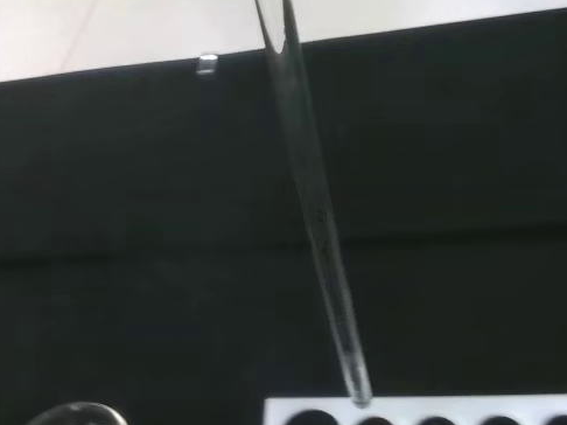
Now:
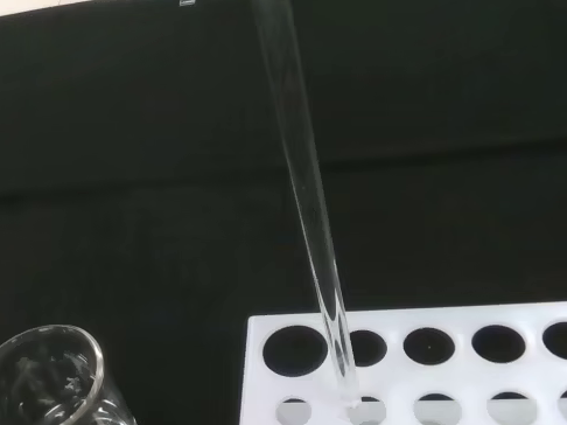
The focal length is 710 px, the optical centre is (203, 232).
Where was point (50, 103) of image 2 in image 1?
[73, 168]
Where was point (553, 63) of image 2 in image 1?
[554, 146]
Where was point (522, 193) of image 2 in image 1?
[524, 274]
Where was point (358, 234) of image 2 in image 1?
[368, 309]
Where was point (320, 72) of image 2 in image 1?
[331, 147]
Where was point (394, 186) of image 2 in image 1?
[402, 263]
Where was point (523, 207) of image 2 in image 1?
[525, 289]
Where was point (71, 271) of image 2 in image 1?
[92, 337]
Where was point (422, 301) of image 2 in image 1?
[429, 380]
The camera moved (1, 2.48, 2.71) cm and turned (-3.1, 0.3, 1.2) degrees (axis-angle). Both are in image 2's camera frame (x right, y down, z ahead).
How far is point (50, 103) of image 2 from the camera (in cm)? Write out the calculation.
Match in image 1: (73, 168)
Lens distortion: small
Corrected for the turn = (73, 168) rotated by (3.1, -0.3, -1.2) degrees = (67, 132)
Parallax in y = 132 - 103 = 29 px
Pixels from centre = 132 - 232 = -100 px
Depth = (focal length * move down - pixels from centre * move ahead) / parallax = (710 * 2.48 - (-100) * 2.71) / 29 = (1760.8 - (-271)) / 29 = 2031.8 / 29 = 70.1 cm
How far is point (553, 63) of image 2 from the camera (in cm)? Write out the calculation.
Match in image 1: (554, 146)
Lens distortion: small
Corrected for the turn = (554, 146) rotated by (3.1, -0.3, -1.2) degrees = (550, 100)
Parallax in y = 100 - 63 = 37 px
Pixels from centre = 100 - 232 = -132 px
Depth = (focal length * move down - pixels from centre * move ahead) / parallax = (710 * 2.48 - (-132) * 2.71) / 37 = (1760.8 - (-357.72)) / 37 = 2118.52 / 37 = 57.3 cm
